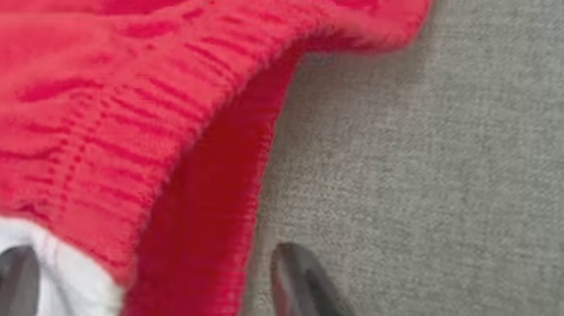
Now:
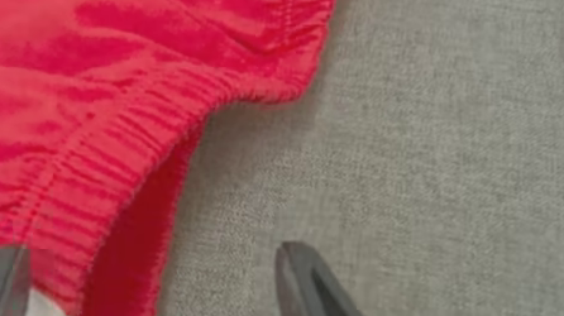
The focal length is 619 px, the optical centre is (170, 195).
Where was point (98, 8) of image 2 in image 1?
out of view
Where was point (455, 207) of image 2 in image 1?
out of view
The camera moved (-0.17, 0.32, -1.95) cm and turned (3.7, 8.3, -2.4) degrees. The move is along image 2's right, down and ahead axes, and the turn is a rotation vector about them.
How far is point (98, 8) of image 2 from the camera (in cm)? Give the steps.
Same point in image 1: out of view, so can't triangulate
Depth by eye ≈ 15.9 cm
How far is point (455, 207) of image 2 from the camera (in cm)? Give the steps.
Same point in image 1: out of view, so can't triangulate
Depth by eye ≈ 14.5 cm
